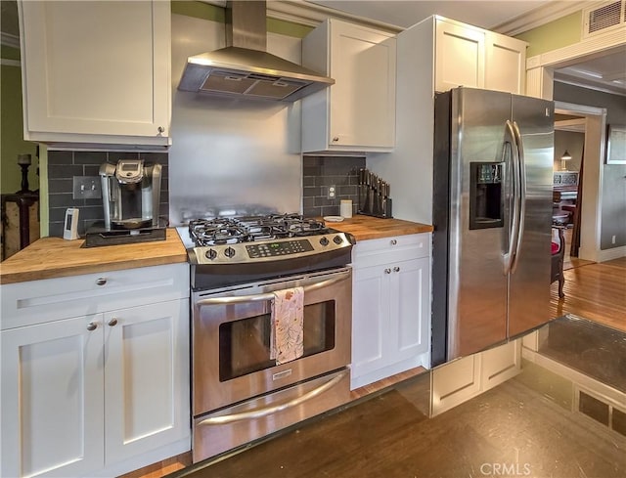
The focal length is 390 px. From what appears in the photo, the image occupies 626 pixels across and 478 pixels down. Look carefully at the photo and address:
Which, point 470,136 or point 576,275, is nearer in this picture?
point 470,136

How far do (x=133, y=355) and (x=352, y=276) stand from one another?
117cm

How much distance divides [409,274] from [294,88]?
1354 millimetres

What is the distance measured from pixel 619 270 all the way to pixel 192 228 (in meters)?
5.59

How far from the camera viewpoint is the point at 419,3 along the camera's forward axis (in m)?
2.64

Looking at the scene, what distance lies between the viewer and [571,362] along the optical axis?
1.10 m

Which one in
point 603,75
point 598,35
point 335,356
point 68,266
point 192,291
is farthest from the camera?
point 603,75

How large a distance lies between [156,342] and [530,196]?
2462 mm

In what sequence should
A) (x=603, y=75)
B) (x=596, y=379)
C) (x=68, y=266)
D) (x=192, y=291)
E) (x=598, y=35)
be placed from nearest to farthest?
(x=596, y=379), (x=68, y=266), (x=192, y=291), (x=598, y=35), (x=603, y=75)

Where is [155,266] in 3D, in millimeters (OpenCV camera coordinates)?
(-668, 116, 1637)

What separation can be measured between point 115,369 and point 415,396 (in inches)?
49.6

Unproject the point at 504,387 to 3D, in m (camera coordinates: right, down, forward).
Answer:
(0.47, 0.37, 0.96)

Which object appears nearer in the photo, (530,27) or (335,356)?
(335,356)

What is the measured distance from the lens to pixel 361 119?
8.71ft

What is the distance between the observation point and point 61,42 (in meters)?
1.74

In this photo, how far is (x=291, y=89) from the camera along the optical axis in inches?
93.4

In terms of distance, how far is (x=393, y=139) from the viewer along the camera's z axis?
2785 mm

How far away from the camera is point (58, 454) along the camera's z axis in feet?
4.98

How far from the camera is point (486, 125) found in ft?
7.94

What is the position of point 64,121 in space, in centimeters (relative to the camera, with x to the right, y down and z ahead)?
(-114, -54, 177)

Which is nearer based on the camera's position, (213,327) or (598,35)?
(213,327)

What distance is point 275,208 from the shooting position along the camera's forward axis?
2.75m

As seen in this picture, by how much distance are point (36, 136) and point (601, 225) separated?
6.58 meters
